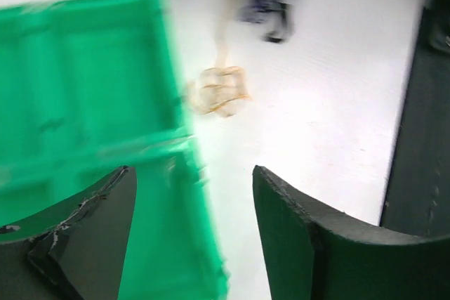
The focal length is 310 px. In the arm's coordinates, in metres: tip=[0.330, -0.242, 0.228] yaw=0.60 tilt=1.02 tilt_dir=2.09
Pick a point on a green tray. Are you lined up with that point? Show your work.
Green tray: at (38, 103)
Going straight down, the gripper lands at: (174, 177)
Offset right in the picture ≈ -0.124 m
Offset up in the picture ≈ 0.063 m
Picture right, in the arm's axes = (cos(yaw), sin(yaw)) = (cos(0.60), sin(0.60)) = (0.825, 0.565)
Picture up, in the arm's axes = (-sin(yaw), cos(yaw)) = (-0.565, 0.825)
Move = offset right · picture right + offset up · picture up = -0.124 · (0.825, 0.565) + 0.063 · (-0.565, 0.825) = (-0.138, -0.018) m
New position = tip + move = (0.330, -0.242) + (-0.138, -0.018) = (0.192, -0.260) m
Length of the move = √((-0.138)² + (-0.018)²) = 0.139 m
Lined up (within 0.02 m)? 0.139 ≥ 0.02, so no
